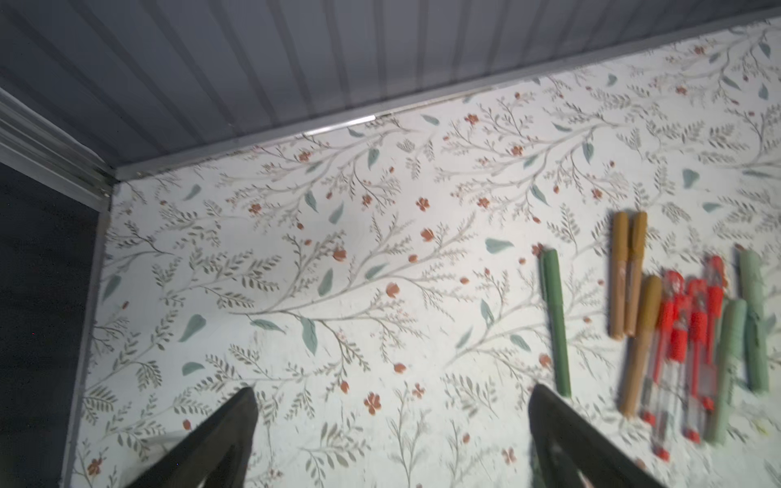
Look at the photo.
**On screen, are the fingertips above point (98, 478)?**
Yes.

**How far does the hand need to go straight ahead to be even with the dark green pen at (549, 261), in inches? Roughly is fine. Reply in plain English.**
8 inches ahead.

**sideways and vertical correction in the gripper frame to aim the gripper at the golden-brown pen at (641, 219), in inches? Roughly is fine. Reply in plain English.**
It's 11 inches right and 1 inch down in the gripper's frame.

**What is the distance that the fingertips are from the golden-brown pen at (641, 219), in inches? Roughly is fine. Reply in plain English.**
Looks like 14 inches.

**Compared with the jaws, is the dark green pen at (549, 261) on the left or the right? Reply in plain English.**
I'm going with right.

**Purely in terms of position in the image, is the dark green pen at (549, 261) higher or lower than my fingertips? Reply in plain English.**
In the image, the dark green pen at (549, 261) appears higher than the fingertips.

